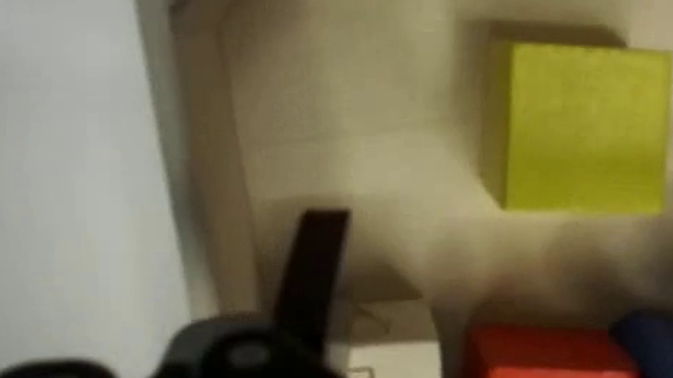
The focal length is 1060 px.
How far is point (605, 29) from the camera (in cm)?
22.1
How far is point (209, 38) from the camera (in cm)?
19.1
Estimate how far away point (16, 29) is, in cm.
21.2
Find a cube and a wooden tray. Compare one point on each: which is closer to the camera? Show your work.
Cube: pixel (588, 129), depth ~ 19.2 cm
Wooden tray: pixel (350, 81), depth ~ 21.7 cm
Compare the depths: 19.2 < 21.7
Answer: cube
